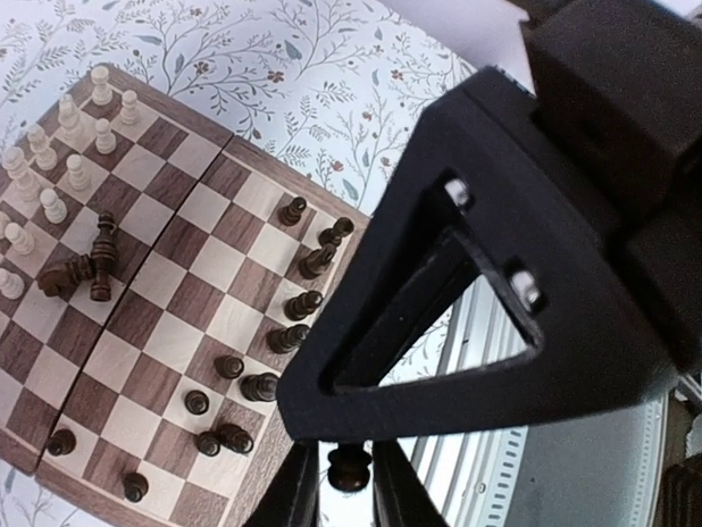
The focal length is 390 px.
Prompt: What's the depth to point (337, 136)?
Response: 14.3 inches.

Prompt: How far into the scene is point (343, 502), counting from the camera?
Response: 10.2 inches.

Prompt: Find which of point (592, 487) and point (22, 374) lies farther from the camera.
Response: Point (592, 487).

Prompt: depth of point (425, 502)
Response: 2.5 inches.

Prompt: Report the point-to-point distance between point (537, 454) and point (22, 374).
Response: 18.2 inches.

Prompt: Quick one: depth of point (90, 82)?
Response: 9.5 inches.

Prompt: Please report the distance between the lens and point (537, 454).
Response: 13.8 inches.

